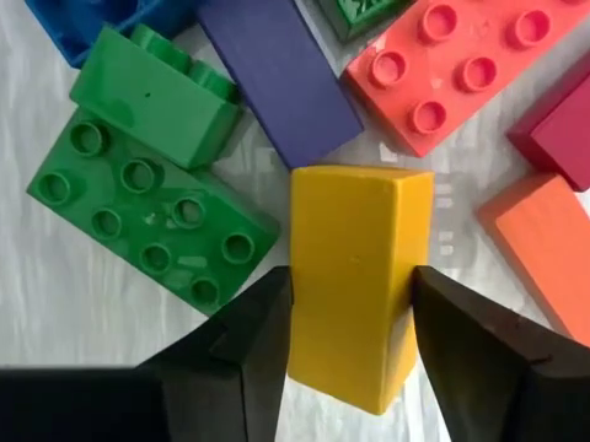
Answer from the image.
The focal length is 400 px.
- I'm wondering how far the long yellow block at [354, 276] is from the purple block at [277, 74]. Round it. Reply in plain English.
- It's about 0.06 m.
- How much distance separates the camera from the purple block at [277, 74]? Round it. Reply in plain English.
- Its depth is about 0.11 m.
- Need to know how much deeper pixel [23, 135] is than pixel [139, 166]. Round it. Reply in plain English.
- I'd say 0.02 m.
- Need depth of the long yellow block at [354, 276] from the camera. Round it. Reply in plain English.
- That's 0.10 m.
